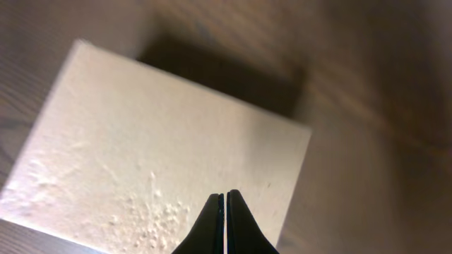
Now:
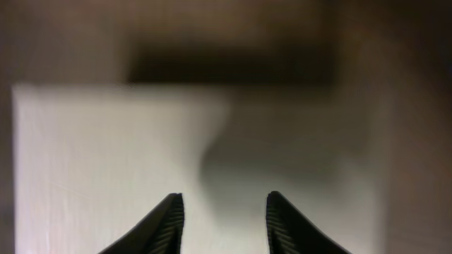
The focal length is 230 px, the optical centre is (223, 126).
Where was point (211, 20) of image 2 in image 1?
[222, 33]
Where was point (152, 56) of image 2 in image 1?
[167, 43]
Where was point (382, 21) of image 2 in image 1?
[336, 82]
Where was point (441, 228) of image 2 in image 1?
[323, 229]
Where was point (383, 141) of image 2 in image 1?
[309, 162]
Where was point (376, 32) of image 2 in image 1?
[329, 88]
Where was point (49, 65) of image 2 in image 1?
[72, 15]
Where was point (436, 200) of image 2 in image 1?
[326, 210]
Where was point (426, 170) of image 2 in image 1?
[328, 189]
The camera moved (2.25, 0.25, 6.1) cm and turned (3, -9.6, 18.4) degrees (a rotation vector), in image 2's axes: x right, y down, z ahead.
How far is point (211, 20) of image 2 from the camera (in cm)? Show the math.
Same point in image 1: (222, 33)
Lens distortion: small
Corrected for the turn = (222, 33) rotated by (-3, 9.6, -18.4) degrees = (233, 45)
Shift in y = 45 − 20 = 25 px
Pixels from centre = 45 − 126 = -81 px
Depth = (focal length × move down − pixels from centre × move ahead) ÷ shift = (230 × 0.25 − (-81) × 6.1) ÷ 25 = (57.5 − (-494.1)) ÷ 25 = 551.6 ÷ 25 = 22.1 cm
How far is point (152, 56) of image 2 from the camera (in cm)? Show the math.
Same point in image 1: (167, 43)
Lens distortion: small
Corrected for the turn = (167, 43) rotated by (-3, 9.6, -18.4) degrees = (186, 73)
Shift in x = 186 − 152 = 34 px
Pixels from centre = 186 − 223 = -37 px
Depth = (focal length × move right − pixels from centre × move ahead) ÷ shift = (230 × 2.25 − (-37) × 6.1) ÷ 34 = (517.5 − (-225.7)) ÷ 34 = 743.2 ÷ 34 = 21.9 cm
